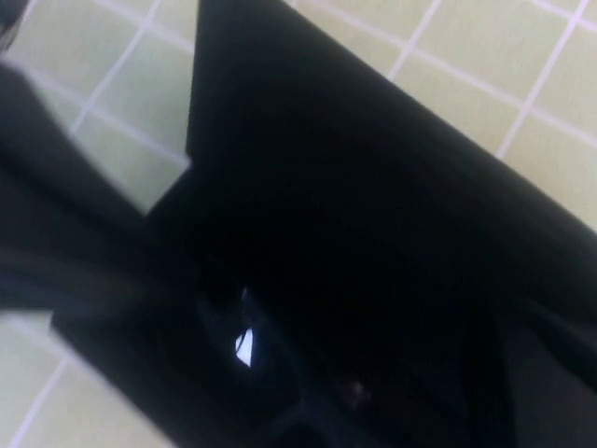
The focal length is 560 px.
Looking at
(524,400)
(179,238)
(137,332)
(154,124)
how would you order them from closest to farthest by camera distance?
(524,400) → (137,332) → (179,238) → (154,124)

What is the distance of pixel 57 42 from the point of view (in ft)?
0.79

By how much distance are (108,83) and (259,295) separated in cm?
11.2

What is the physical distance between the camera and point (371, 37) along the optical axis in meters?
0.22

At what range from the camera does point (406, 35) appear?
0.22m

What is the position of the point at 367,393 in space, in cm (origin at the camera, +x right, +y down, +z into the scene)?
(2.3, 5.0, 18.0)

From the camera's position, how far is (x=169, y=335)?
16.8 cm

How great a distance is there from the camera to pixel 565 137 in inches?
8.01

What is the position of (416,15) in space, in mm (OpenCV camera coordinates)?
(46, -85, 220)

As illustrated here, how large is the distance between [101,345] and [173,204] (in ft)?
0.20

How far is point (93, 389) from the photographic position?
0.668 ft

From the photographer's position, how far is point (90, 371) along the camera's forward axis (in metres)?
0.20

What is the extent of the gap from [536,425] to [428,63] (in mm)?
175

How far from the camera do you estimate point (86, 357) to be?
167 millimetres

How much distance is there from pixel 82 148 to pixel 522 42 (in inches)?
6.87

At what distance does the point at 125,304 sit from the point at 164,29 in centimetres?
13.2

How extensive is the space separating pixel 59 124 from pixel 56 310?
4.68 inches

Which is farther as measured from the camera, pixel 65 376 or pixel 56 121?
pixel 56 121

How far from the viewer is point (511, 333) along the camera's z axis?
3.73 inches

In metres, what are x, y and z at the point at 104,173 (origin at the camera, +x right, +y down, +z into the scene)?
(-0.076, -0.025, 0.224)

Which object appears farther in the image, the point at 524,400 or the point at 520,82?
the point at 520,82

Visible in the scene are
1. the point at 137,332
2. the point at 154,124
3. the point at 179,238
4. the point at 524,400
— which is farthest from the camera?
the point at 154,124
